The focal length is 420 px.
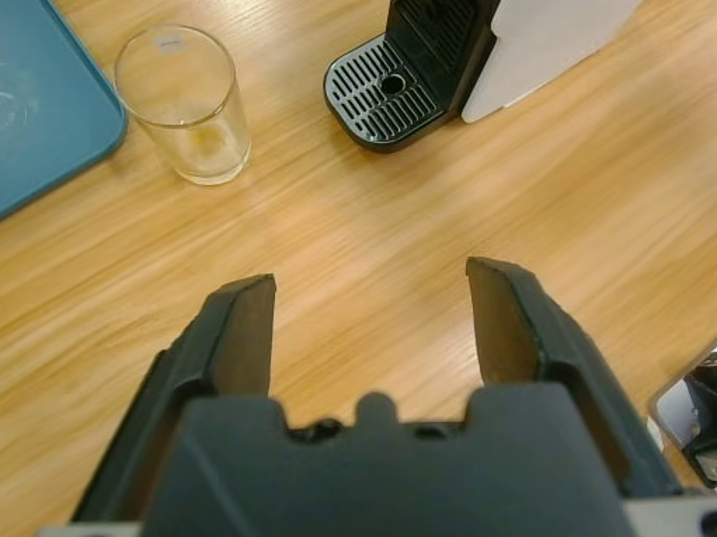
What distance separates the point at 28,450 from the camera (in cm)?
27.4

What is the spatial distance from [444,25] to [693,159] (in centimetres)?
27.1

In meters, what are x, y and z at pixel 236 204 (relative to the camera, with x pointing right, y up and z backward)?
(-0.096, 0.050, -0.334)

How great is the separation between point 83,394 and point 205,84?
0.245 m

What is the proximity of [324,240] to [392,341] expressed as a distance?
95 millimetres

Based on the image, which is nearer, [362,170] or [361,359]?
[361,359]

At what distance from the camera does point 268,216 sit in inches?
13.14

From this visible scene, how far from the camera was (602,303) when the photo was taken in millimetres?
339

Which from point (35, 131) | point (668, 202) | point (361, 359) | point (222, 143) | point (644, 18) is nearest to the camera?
point (222, 143)

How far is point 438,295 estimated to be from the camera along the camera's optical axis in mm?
329

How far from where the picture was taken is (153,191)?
1.085 feet

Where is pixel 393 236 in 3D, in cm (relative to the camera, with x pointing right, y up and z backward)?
(2.8, 2.6, -33.9)

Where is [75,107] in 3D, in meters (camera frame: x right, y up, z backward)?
(-0.223, 0.126, -0.342)

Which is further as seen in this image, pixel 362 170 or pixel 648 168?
pixel 648 168

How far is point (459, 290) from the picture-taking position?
332 millimetres

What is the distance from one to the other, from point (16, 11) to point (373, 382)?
424 mm

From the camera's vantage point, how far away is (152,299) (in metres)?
0.309

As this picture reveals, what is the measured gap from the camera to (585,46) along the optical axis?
369 mm

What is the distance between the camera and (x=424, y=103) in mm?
344

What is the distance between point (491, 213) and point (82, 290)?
322 millimetres

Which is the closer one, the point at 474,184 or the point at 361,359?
the point at 361,359

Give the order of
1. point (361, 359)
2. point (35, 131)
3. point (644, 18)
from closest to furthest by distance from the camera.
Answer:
point (361, 359)
point (35, 131)
point (644, 18)

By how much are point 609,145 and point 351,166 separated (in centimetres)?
23.2
